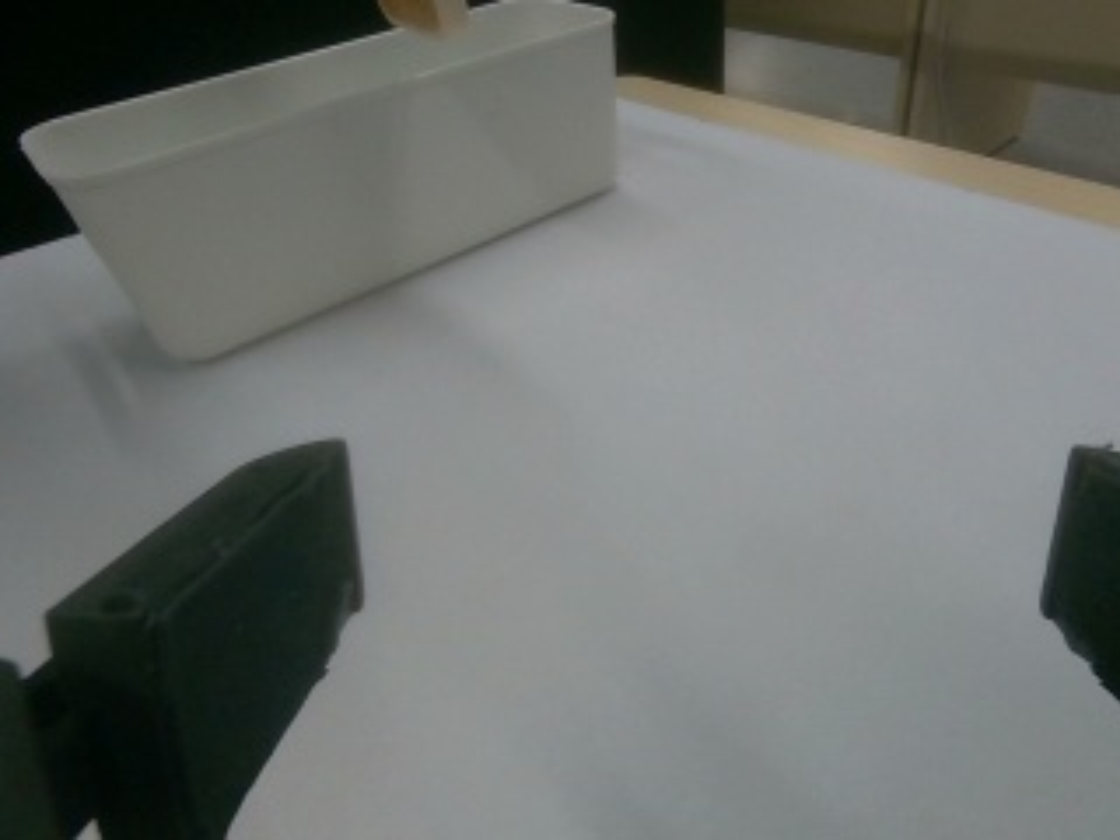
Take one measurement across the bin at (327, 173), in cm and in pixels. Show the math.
True size ≈ 26.1 cm
Edge pixels: (94, 251), (613, 90)
Size in the image = √((613 − 94)² + (251 − 90)²) = 543 px
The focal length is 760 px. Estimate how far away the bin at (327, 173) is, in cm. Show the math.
Depth = focal length × true size ÷ size in the image = 760 × 26.1 ÷ 543 = 36.5 cm
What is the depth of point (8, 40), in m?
0.498
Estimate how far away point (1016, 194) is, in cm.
45.5
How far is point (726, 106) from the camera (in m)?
0.604
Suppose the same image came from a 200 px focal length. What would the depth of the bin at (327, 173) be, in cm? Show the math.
Depth = focal length × true size ÷ size in the image = 200 × 26.1 ÷ 543 = 9.6 cm
